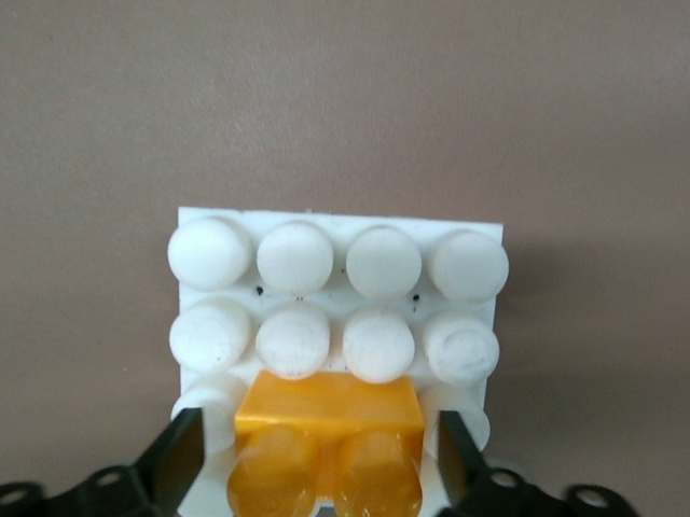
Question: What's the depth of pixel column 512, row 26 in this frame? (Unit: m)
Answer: That's 0.157 metres.

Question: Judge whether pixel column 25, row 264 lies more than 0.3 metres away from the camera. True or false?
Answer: false

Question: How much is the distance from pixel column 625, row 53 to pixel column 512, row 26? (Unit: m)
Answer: Roughly 0.045 metres in a straight line.

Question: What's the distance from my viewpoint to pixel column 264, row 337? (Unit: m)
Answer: Close to 0.152 metres.

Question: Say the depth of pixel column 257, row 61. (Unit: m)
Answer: 0.159 metres.

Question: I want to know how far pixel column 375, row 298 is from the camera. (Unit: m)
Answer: It's 0.154 metres away.

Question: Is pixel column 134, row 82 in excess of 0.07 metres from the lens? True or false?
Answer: true

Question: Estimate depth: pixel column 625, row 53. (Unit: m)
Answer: Close to 0.159 metres.

